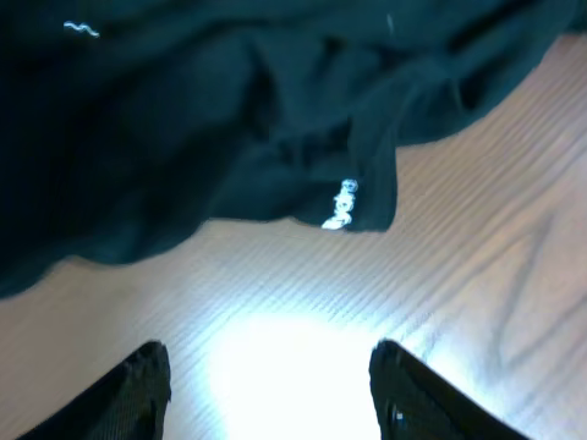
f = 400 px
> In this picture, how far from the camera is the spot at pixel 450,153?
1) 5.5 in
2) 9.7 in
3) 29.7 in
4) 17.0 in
2
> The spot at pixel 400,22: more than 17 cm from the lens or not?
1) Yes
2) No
1
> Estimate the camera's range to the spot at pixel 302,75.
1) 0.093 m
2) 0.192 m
2
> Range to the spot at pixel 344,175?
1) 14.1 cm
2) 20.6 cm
2
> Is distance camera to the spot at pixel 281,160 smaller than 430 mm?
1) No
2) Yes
2
